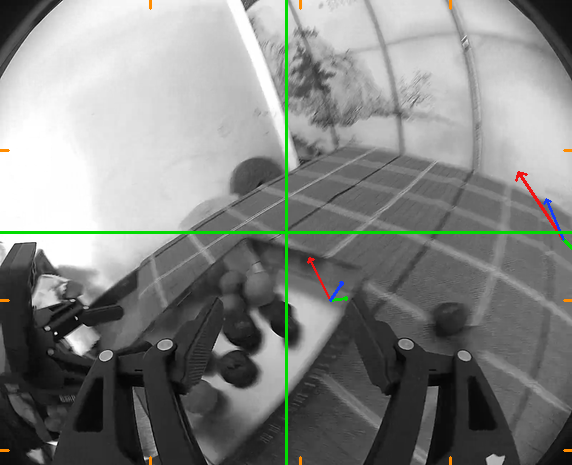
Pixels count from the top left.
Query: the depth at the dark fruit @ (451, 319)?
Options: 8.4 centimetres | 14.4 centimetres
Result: 14.4 centimetres
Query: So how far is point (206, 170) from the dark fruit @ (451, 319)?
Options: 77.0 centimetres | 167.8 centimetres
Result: 167.8 centimetres
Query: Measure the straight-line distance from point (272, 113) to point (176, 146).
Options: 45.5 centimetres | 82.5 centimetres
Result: 82.5 centimetres
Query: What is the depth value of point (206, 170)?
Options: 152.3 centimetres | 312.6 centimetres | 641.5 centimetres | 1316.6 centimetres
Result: 152.3 centimetres
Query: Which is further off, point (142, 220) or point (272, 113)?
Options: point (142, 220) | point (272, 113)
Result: point (272, 113)
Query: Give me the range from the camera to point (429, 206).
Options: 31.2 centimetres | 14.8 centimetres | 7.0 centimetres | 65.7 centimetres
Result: 31.2 centimetres
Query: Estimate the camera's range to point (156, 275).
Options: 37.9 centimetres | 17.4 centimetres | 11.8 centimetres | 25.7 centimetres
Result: 37.9 centimetres
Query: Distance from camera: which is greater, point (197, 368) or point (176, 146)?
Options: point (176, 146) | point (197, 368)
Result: point (176, 146)
